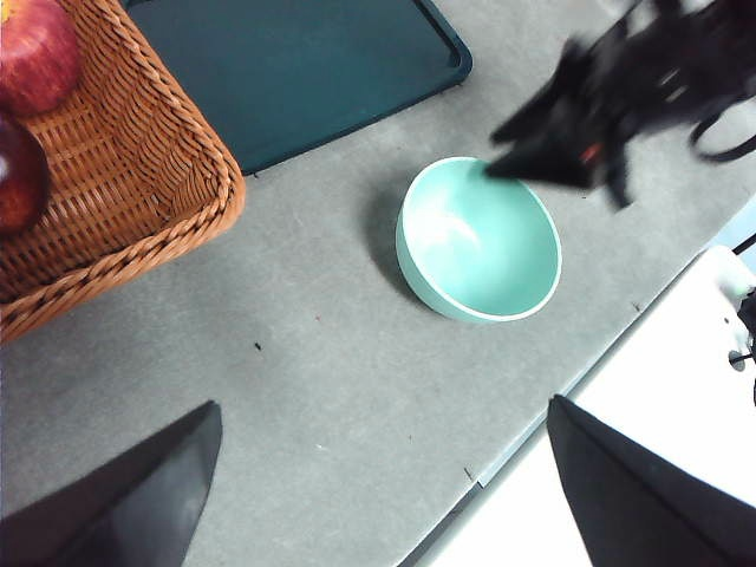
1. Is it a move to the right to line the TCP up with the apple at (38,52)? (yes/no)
no
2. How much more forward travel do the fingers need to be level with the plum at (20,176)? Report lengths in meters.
0.156 m
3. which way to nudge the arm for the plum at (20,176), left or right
left
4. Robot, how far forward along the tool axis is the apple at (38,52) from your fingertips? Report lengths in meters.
0.196 m
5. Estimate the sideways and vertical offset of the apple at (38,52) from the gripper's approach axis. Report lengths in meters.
left: 0.181 m; up: 0.086 m
